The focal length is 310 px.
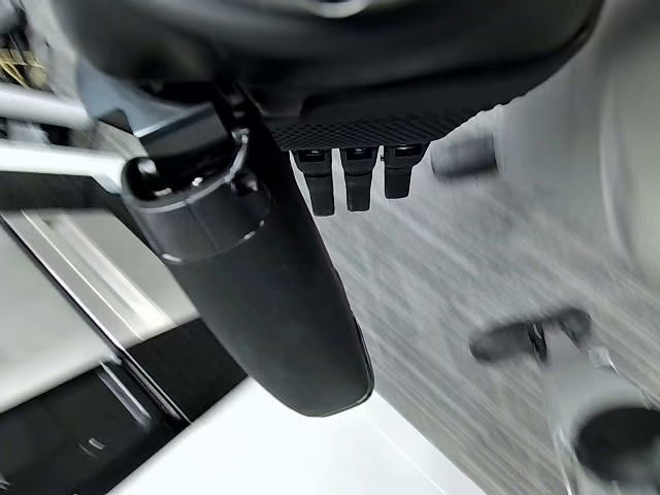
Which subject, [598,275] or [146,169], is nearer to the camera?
[146,169]

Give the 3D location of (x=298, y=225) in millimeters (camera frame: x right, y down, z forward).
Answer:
(-6, -6, 62)

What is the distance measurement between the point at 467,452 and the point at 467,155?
65.3cm

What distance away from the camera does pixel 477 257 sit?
614 mm

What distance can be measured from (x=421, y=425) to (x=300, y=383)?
0.79 metres

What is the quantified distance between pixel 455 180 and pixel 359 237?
0.23 metres

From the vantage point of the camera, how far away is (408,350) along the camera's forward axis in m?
0.72

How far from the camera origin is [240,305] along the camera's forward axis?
0.204ft

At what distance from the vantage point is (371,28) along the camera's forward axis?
40 mm

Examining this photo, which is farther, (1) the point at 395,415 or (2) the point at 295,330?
(1) the point at 395,415

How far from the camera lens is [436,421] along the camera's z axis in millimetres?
722

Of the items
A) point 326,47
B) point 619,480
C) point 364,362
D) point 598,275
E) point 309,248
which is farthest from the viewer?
point 598,275

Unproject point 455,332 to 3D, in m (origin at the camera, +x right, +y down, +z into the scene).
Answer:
(0.274, 0.163, 0.665)

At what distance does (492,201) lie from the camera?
0.58 metres

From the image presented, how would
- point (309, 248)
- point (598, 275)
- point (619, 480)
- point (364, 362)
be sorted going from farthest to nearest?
point (598, 275) → point (619, 480) → point (364, 362) → point (309, 248)

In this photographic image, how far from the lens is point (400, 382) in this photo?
0.74 metres

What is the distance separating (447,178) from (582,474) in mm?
483

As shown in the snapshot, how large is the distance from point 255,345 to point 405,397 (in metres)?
0.77

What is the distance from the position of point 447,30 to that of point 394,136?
0.108 ft

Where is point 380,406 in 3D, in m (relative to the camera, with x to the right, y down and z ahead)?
(0.126, 0.363, 0.747)

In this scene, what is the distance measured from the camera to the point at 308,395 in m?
0.08

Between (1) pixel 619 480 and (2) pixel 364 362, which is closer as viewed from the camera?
(2) pixel 364 362

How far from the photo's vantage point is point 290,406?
0.09 m
